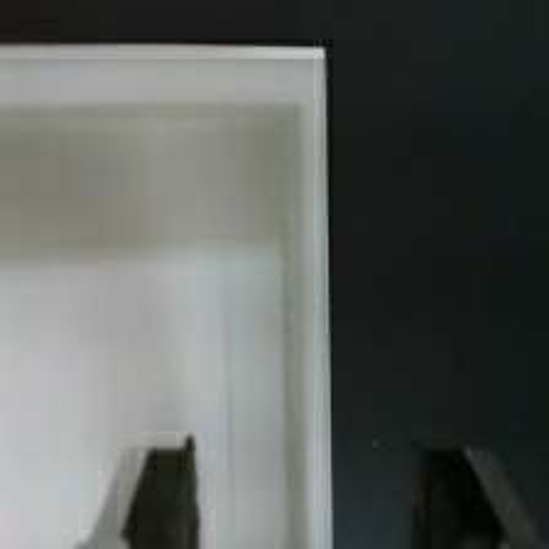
| point (373, 96) camera depth | 0.189 m |
| point (248, 192) distance to camera | 0.180 m |
| point (442, 324) depth estimate | 0.201 m |
| distance from point (84, 319) to point (305, 459) | 0.110 m |
| point (373, 96)–point (219, 273) distance | 0.089 m |
| sensor-to-point (307, 116) distance | 0.184 m |
| camera range to point (219, 273) | 0.180 m |
